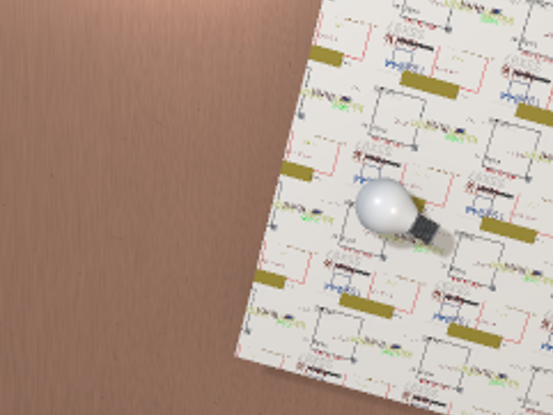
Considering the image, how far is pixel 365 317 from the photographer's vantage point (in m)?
0.43

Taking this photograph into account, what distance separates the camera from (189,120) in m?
0.46

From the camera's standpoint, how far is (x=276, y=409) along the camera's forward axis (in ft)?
1.57

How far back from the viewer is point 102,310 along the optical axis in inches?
18.99

